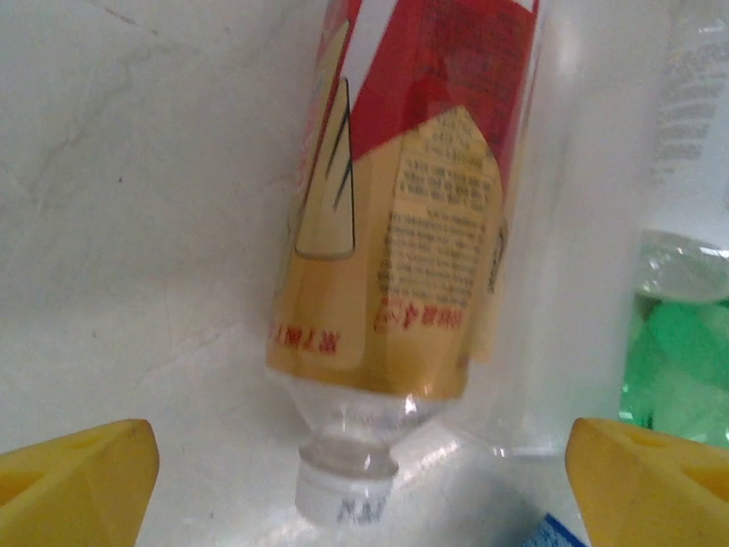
> From the jaws, how far left or right is the white bottle at pixel (685, 255)?
A) right 13 centimetres
B) left 13 centimetres
A
> Please estimate how far the white bottle at pixel (685, 255) lies ahead of the gripper tips along its pointing axis.
A) 64 centimetres
B) 18 centimetres
C) 9 centimetres
D) 34 centimetres
C
